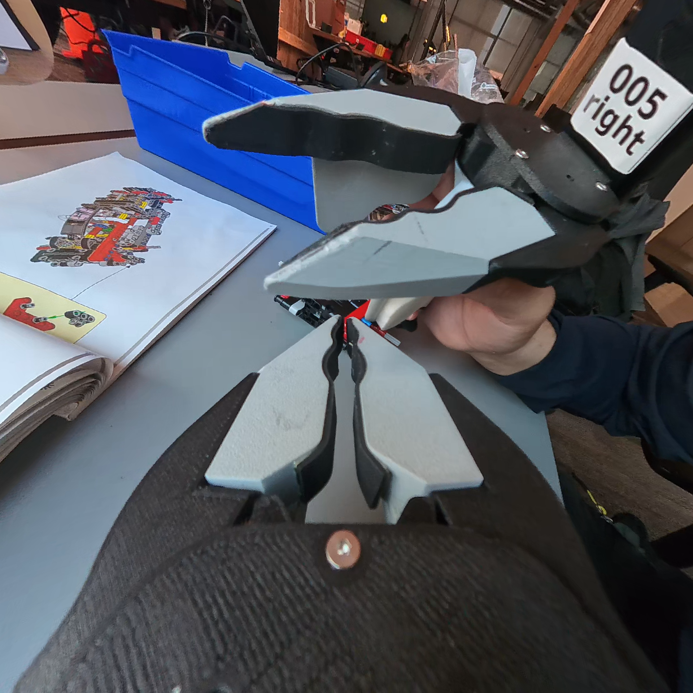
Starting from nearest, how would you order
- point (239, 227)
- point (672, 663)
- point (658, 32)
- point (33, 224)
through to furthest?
point (658, 32) → point (672, 663) → point (33, 224) → point (239, 227)

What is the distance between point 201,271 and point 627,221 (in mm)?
1180

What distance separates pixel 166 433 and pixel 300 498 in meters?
0.125

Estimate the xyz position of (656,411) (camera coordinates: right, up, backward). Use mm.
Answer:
(252, -53, -237)

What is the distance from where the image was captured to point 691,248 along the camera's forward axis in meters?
3.803

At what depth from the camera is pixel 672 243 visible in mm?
3898

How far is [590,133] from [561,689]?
188mm

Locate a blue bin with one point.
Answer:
(210, 112)

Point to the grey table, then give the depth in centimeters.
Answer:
(157,420), 16.4 centimeters

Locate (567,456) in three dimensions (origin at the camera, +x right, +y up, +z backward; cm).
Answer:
(92.8, -46.4, -122.2)

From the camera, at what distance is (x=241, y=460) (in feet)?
0.224

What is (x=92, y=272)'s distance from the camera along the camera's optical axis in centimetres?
21.1

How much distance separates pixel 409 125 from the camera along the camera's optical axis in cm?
11.1

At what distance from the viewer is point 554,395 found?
0.250 m

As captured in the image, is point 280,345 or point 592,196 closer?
point 592,196

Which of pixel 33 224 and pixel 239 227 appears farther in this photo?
pixel 239 227

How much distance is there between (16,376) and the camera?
0.416 feet

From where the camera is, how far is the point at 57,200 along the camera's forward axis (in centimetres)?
25.2

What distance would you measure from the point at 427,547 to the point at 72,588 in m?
0.149
